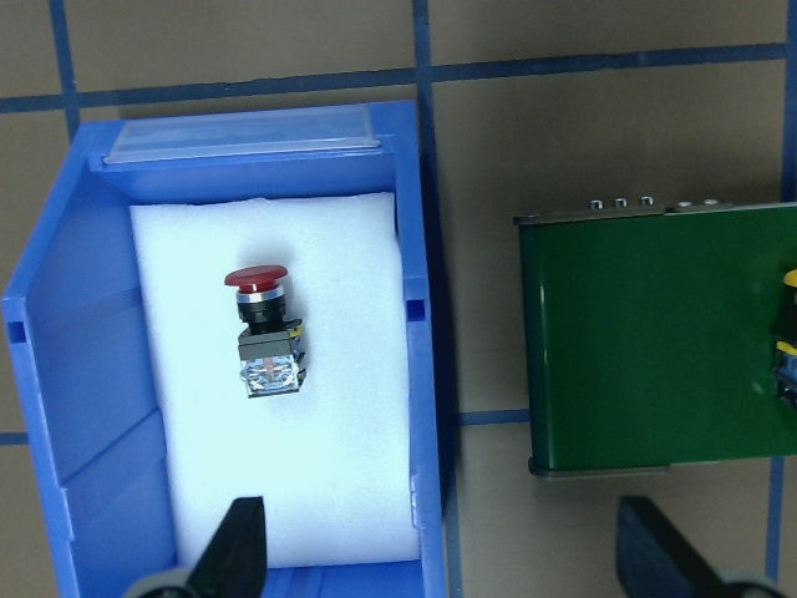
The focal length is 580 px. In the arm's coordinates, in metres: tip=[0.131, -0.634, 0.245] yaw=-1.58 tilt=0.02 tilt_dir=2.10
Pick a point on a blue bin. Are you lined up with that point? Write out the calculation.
Blue bin: pixel (424, 373)
Going straight down, the gripper lands at: (434, 394)
Offset right in the image ≈ -0.004 m
Offset up in the image ≈ 0.011 m
Image right, in the arm's axes = (cos(yaw), sin(yaw)) = (cos(-1.58), sin(-1.58)) = (-0.009, -1.000)
Image up, in the arm's axes = (-sin(yaw), cos(yaw)) = (1.000, -0.009)
Move = offset right × image right + offset up × image up = -0.004 × (-0.009, -1.000) + 0.011 × (1.000, -0.009) = (0.011, 0.004) m
Goal = tip + move = (0.131, -0.634) + (0.011, 0.004) = (0.142, -0.630) m
Distance to move = √(0.011² + 0.004²) = 0.012 m
Lined up (within 0.02 m)? 0.012 < 0.02, so yes
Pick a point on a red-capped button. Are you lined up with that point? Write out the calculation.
Red-capped button: pixel (269, 330)
Going straight down, the gripper lands at: (434, 394)
Offset right in the image ≈ -0.097 m
Offset up in the image ≈ 0.018 m
Image right, in the arm's axes = (cos(yaw), sin(yaw)) = (cos(-1.58), sin(-1.58)) = (-0.009, -1.000)
Image up, in the arm's axes = (-sin(yaw), cos(yaw)) = (1.000, -0.009)
Move = offset right × image right + offset up × image up = -0.097 × (-0.009, -1.000) + 0.018 × (1.000, -0.009) = (0.019, 0.097) m
Goal = tip + move = (0.131, -0.634) + (0.019, 0.097) = (0.150, -0.537) m
Distance to move = √(0.019² + 0.097²) = 0.099 m
Lined up (within 0.02 m)? 0.099 ≥ 0.02, so no
